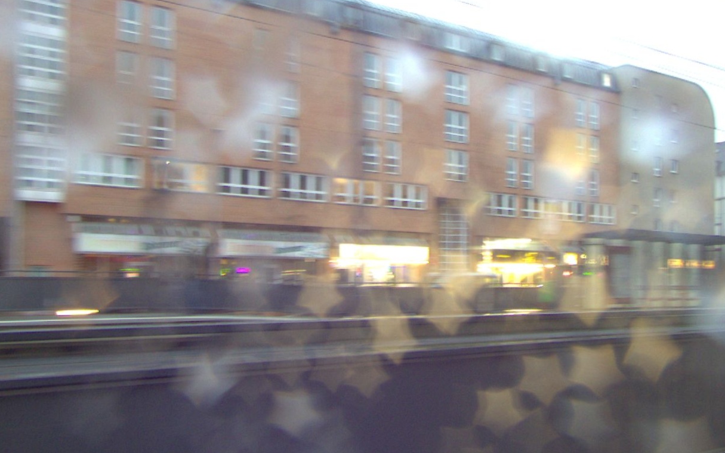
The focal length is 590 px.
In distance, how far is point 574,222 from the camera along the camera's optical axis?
1960 inches

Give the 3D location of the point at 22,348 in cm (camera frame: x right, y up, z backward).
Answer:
(-565, -193, -952)

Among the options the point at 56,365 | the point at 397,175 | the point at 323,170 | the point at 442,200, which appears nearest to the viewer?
the point at 56,365

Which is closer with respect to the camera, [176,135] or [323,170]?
[176,135]

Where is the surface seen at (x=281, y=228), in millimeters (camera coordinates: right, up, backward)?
(-5088, -163, -36701)

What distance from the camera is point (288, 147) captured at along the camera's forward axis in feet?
129

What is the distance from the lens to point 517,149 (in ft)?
154

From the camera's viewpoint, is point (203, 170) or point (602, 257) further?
point (203, 170)

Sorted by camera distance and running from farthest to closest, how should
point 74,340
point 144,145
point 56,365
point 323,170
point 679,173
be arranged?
point 679,173 → point 323,170 → point 144,145 → point 74,340 → point 56,365

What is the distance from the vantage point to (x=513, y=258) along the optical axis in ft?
149

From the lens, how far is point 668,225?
5599 centimetres

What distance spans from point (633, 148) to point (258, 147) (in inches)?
1343

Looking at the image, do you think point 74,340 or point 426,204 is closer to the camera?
point 74,340

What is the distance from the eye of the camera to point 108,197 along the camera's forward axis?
3171 cm

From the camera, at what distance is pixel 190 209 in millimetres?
33890

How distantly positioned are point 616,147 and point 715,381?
53.7m

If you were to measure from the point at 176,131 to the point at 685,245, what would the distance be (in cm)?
2633

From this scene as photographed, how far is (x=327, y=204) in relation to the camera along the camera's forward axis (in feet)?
126

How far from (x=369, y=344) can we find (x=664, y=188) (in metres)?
51.8

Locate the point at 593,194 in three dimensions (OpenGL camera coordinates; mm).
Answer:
(19859, 2625, -51344)

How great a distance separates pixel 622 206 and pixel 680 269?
29.9 m

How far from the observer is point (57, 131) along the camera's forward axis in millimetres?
30813

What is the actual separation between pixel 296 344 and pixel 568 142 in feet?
142
